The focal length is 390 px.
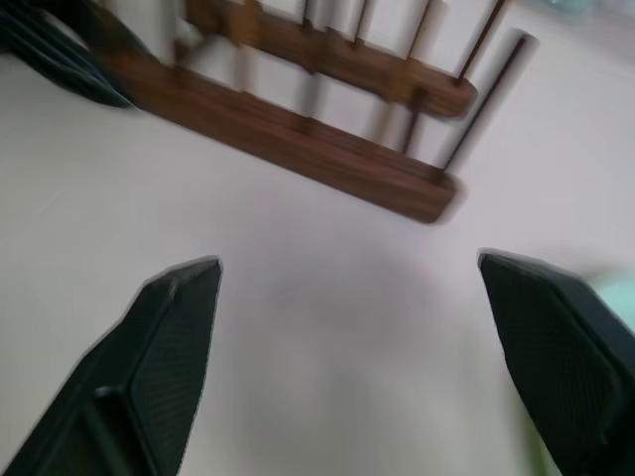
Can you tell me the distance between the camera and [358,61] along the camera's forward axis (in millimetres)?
267

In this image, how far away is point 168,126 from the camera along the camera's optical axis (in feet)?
0.717

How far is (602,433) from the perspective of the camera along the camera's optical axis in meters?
0.060

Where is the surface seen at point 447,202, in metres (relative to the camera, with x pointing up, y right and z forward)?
(0.019, 0.071, 0.208)

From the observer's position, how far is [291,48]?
0.275 meters

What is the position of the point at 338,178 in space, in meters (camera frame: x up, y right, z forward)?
(0.032, 0.014, 0.213)

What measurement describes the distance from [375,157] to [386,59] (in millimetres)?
101

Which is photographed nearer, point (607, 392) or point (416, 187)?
point (607, 392)

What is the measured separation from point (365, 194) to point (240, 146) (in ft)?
0.245

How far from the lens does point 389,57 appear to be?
0.270 metres

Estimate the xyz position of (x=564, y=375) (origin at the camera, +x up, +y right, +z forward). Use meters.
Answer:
(-0.024, 0.045, 0.069)

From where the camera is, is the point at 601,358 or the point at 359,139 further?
the point at 359,139

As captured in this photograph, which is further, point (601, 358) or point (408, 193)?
point (408, 193)

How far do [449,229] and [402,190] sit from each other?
0.034m

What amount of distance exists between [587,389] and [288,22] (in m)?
0.287

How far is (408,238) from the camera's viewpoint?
0.671 ft

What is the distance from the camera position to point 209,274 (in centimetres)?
9.4

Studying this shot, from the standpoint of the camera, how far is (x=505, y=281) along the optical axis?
0.292ft

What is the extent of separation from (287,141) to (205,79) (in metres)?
0.062

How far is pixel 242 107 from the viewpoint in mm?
217

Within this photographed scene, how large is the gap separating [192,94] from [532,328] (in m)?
0.199
